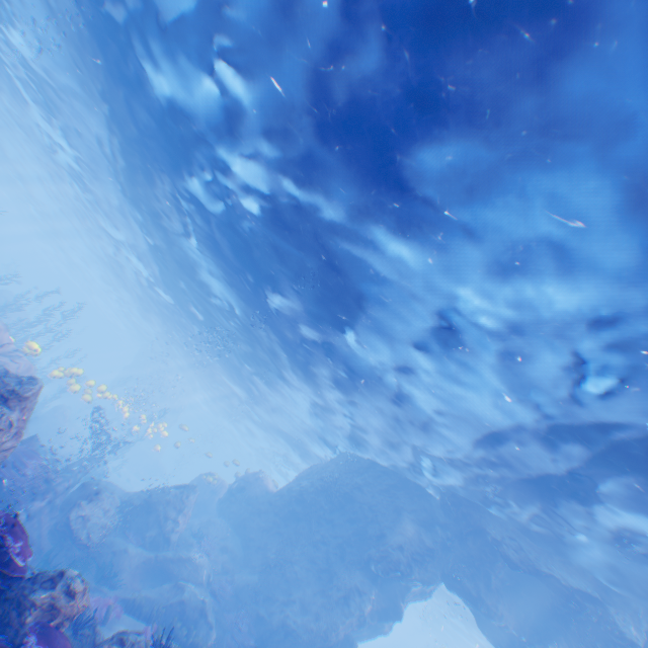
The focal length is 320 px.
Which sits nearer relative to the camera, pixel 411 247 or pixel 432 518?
pixel 411 247

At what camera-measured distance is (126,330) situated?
61406 mm

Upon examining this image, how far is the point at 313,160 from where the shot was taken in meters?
8.71

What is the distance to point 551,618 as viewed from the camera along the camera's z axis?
13.5m

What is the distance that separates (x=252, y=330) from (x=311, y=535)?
1207cm

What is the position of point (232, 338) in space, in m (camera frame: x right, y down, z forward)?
(-6.45, 1.03, 22.81)

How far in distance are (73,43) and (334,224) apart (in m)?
13.1

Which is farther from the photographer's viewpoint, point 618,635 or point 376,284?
point 618,635

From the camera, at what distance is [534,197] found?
601 centimetres

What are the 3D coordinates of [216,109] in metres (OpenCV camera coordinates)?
(-3.29, -6.53, 9.88)

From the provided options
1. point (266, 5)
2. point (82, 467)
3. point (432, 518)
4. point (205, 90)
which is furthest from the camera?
point (432, 518)

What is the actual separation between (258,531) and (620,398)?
19472 mm

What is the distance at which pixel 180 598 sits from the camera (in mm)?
12844

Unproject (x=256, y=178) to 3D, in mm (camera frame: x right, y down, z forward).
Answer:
(-2211, -4772, 10641)

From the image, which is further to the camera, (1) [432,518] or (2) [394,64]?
(1) [432,518]

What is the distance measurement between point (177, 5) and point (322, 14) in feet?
15.8

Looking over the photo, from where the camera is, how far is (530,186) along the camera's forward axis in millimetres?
5941

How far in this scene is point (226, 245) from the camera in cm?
1484

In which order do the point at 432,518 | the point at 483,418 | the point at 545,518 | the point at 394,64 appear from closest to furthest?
the point at 394,64 < the point at 483,418 < the point at 545,518 < the point at 432,518

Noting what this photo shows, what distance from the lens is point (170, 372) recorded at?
48188mm

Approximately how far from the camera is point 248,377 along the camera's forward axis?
2634 centimetres

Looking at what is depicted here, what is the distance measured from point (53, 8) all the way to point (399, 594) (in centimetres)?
2913

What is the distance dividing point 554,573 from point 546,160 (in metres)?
14.7
